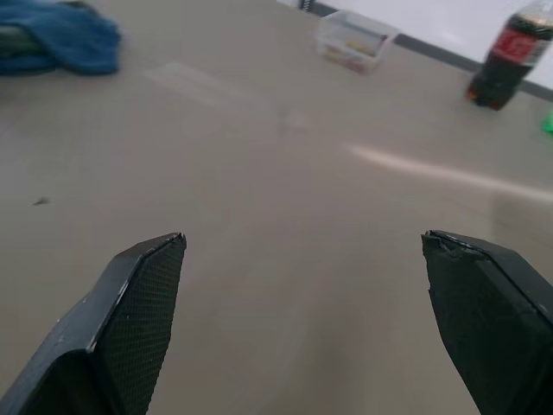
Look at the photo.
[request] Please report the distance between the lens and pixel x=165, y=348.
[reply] 3.3 in
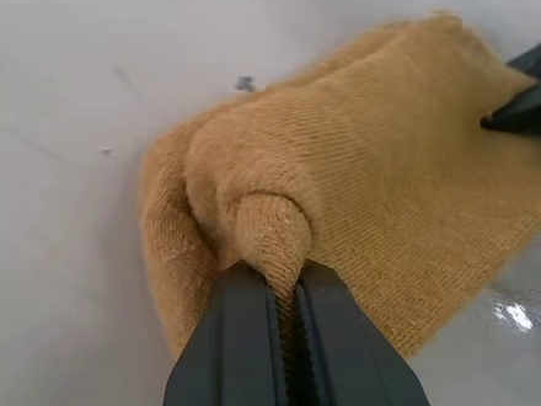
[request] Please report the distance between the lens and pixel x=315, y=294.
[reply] 3.0 in
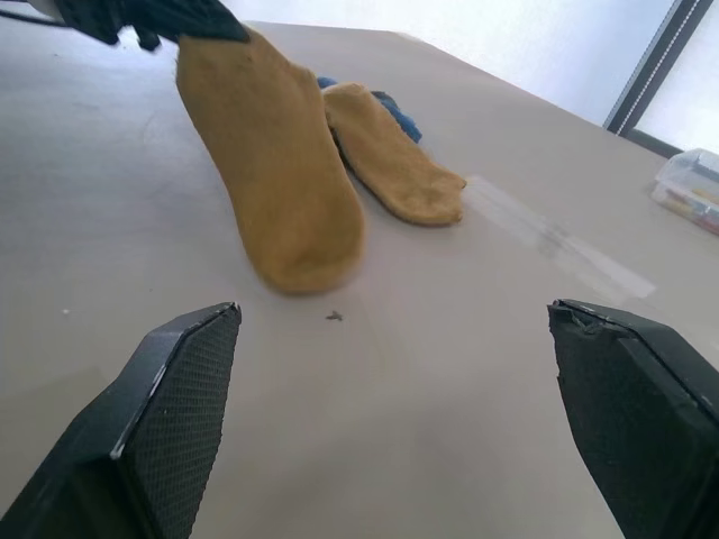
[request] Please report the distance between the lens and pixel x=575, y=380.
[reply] 3.4 in
